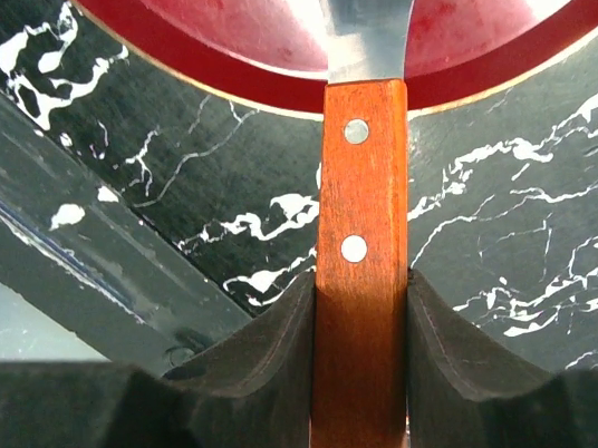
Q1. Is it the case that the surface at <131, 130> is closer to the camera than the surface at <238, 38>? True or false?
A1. False

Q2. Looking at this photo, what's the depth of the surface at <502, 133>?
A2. 9.1 in

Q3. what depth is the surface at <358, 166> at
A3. 4.8 in

